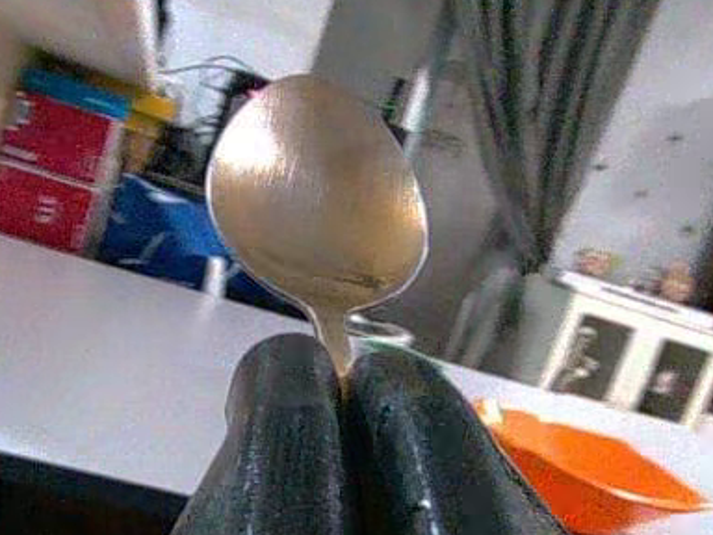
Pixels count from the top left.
What distance separates the point at (121, 303) from the camera?
(A) 85.3cm
(B) 42.7cm
(C) 170.2cm
(D) 21.4cm
(A) 85.3cm
If I'm looking through this camera, how far away is the point at (311, 129)?
(A) 8.9cm
(B) 13.3cm
(B) 13.3cm
Which is the more distant of the point at (8, 452) and the point at (379, 500)?
(A) the point at (8, 452)
(B) the point at (379, 500)
(A) the point at (8, 452)
Which is the more faraway one, the point at (622, 448) or the point at (186, 246)?
(A) the point at (622, 448)
(B) the point at (186, 246)
(B) the point at (186, 246)
How far is it from the point at (379, 500) over to the point at (186, 246)?
(A) 183.9cm
(B) 105.8cm
(B) 105.8cm
From the camera, how far is the point at (292, 164)?
(A) 8.3cm
(B) 5.3cm
(C) 20.3cm
(D) 13.0cm
(D) 13.0cm
